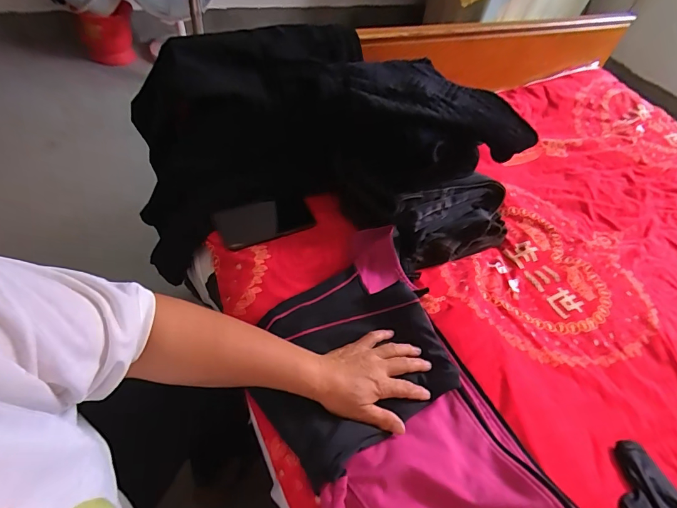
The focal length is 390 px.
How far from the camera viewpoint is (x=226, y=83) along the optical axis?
651 millimetres

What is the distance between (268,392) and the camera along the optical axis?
49.6 centimetres

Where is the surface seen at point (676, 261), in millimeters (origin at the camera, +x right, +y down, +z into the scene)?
(695, 16, 803)

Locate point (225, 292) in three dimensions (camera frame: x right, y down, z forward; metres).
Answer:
(-0.166, 0.057, 0.563)

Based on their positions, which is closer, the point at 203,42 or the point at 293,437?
the point at 293,437

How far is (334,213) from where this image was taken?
2.249 ft

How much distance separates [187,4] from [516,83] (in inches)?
46.05

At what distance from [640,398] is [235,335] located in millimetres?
619

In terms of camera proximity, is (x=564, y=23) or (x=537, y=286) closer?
(x=537, y=286)

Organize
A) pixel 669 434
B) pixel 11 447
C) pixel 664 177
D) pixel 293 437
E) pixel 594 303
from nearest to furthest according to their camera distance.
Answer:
pixel 11 447, pixel 293 437, pixel 669 434, pixel 594 303, pixel 664 177

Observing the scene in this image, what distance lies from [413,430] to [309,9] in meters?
2.238

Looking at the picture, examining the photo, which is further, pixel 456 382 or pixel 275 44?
pixel 275 44

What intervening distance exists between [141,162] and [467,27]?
1284mm

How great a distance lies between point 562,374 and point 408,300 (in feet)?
0.912

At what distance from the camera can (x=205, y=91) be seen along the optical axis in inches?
25.84

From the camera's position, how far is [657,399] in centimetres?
60.2

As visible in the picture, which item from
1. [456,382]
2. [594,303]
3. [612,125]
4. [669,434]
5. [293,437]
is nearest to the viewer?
[293,437]

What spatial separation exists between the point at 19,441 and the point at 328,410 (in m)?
0.289

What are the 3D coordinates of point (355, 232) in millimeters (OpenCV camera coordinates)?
(28, -35, 645)

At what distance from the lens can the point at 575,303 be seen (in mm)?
708

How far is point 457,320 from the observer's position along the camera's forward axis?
0.594 meters

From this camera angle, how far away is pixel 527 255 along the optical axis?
0.759 metres

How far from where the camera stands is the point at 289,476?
17.35 inches
